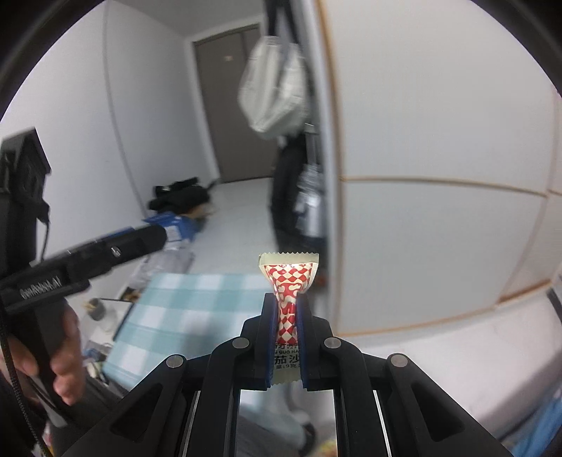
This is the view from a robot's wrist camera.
Q: the depth at the checked table located at (176,309)? [cm] Return JSON.
A: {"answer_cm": 49.9}
Q: Now determine: the red-and-white checked candy wrapper located at (289,278) or the surface at (332,413), which is farther from the camera? Return JSON.
A: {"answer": "surface at (332,413)"}
Q: Tell me by how much the surface at (378,278) is farther from the camera than the surface at (312,99). [cm] Return JSON.
A: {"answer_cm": 8.3}
Q: Does the surface at (333,343) lie beyond 3 centimetres of the camera? Return JSON.
A: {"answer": true}
Q: Can you tell me whether the surface at (442,110) or the surface at (444,182) is closer to the camera? Return JSON.
A: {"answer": "surface at (442,110)"}
Q: depth from camera for the surface at (401,234)
[cm] Return JSON.
A: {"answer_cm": 43.1}
